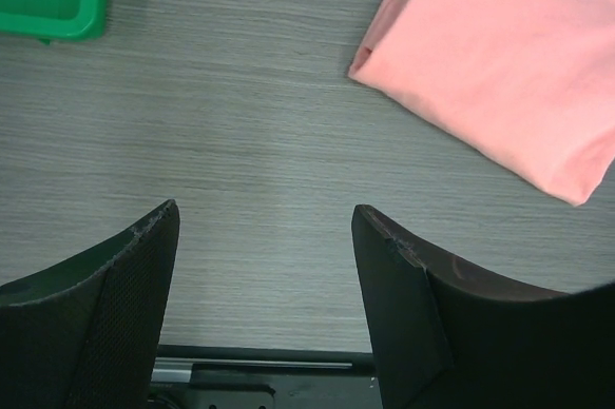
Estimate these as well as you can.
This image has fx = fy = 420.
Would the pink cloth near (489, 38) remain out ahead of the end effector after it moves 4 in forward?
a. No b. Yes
b
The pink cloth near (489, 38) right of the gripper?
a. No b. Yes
b
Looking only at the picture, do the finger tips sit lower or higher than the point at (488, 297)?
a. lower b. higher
b
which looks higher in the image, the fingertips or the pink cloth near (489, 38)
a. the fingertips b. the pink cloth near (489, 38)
b
